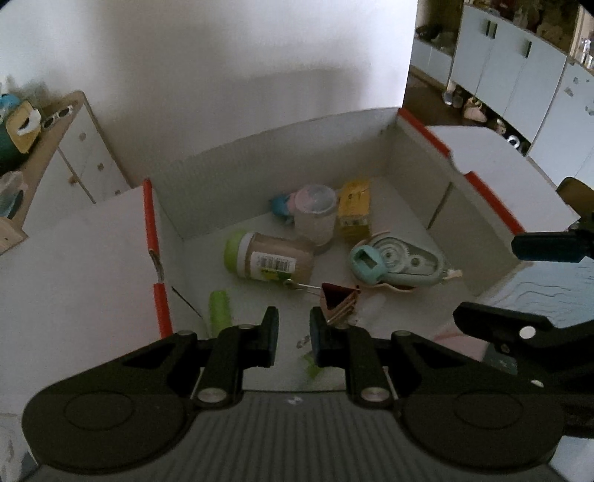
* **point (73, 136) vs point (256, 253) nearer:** point (256, 253)
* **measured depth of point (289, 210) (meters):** 0.286
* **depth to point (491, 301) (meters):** 0.243
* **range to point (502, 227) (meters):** 0.185
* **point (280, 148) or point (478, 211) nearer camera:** point (478, 211)
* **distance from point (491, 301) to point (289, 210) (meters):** 0.246
